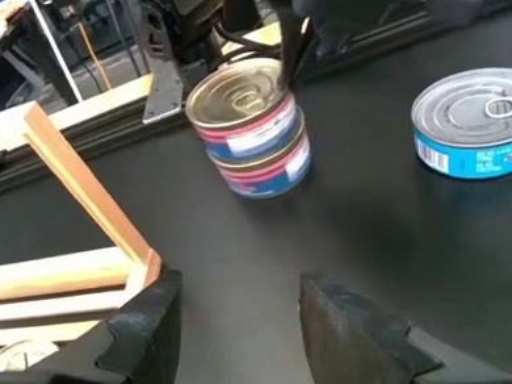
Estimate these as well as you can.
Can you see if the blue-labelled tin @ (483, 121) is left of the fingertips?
No

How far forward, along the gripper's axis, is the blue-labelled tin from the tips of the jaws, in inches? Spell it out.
Eight inches

